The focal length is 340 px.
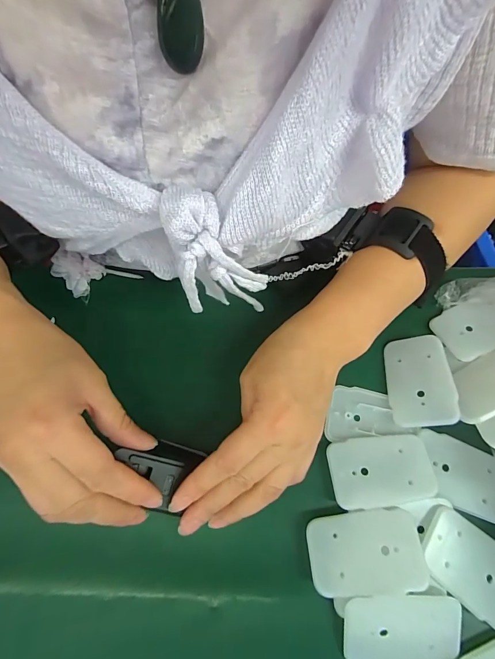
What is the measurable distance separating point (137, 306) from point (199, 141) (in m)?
0.185

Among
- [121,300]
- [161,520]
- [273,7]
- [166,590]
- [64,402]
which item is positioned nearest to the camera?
[273,7]

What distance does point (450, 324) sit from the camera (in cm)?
28.0

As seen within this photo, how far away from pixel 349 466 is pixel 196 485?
0.107 meters

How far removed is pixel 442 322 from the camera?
0.926 feet

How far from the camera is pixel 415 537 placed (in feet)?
0.707

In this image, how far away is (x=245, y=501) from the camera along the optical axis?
0.719 ft

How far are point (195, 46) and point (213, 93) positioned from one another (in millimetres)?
16

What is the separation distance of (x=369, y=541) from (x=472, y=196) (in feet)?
0.801

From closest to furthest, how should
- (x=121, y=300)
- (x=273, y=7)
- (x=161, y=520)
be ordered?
(x=273, y=7) → (x=161, y=520) → (x=121, y=300)

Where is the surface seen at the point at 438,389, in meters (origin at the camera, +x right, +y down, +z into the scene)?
(0.136, 0.043, 0.246)

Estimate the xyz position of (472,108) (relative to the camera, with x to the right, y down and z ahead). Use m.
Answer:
(0.128, -0.126, 0.195)

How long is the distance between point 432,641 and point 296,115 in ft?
0.945

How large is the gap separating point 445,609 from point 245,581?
0.396 feet

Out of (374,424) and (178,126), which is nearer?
(178,126)

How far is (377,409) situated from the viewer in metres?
0.260

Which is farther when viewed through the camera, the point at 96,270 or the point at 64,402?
the point at 96,270

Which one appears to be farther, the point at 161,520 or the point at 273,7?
the point at 161,520

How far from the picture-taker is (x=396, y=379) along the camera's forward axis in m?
0.265

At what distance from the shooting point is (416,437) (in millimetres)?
247

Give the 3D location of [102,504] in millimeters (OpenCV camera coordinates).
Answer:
(-80, 97, 191)

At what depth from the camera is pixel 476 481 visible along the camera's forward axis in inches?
9.28

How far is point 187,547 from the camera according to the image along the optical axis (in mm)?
239
